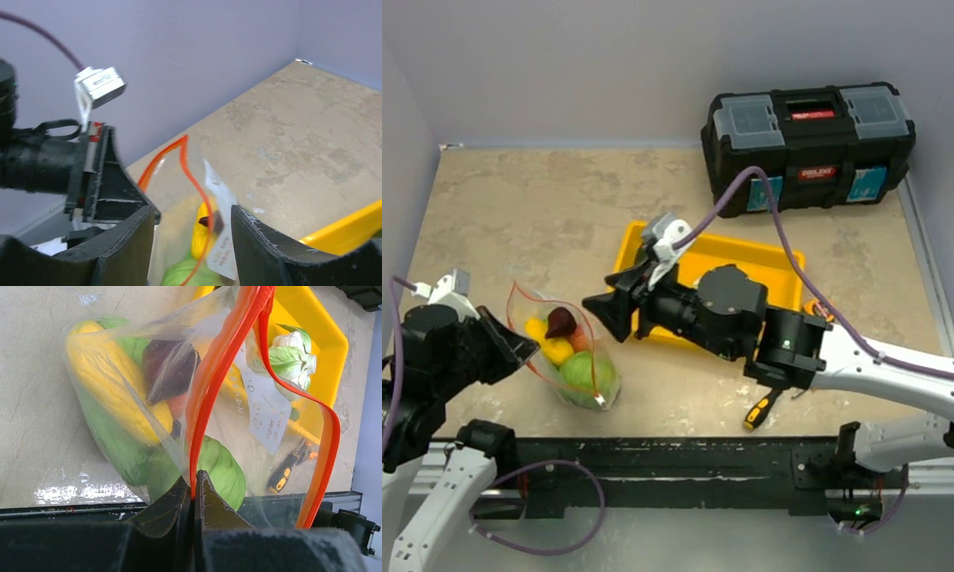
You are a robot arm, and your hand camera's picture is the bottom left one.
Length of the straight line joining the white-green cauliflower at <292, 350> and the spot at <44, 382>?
35.3 cm
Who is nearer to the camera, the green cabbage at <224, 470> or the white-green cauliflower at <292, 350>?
The green cabbage
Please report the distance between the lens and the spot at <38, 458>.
30.1 cm
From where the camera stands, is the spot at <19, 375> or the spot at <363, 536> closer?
The spot at <19, 375>
